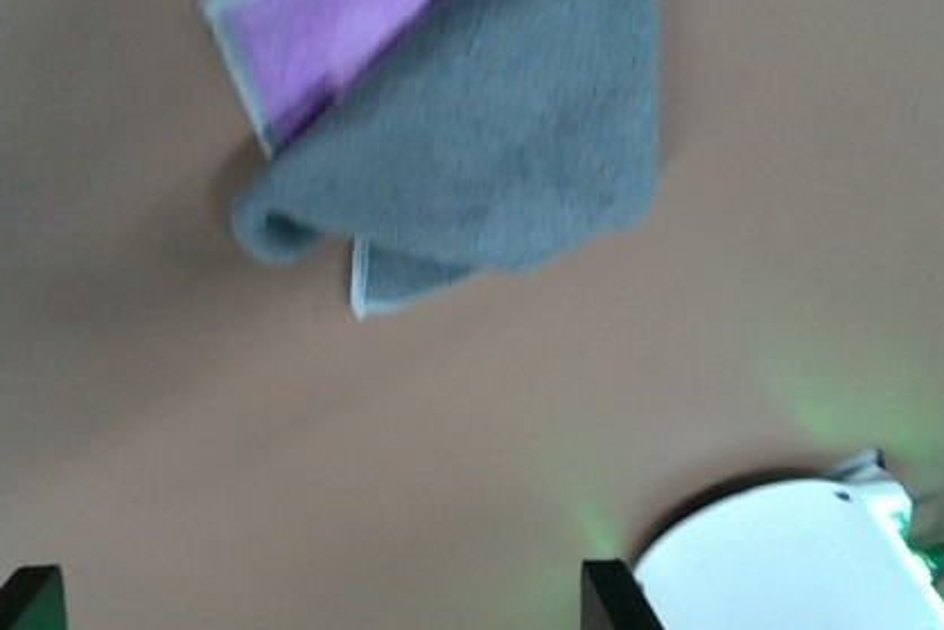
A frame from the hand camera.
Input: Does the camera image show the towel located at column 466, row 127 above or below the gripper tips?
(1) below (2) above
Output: 2
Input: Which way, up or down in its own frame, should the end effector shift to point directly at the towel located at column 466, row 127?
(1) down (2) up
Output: 2
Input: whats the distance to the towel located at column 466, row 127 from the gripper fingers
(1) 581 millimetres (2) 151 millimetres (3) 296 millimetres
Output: 2
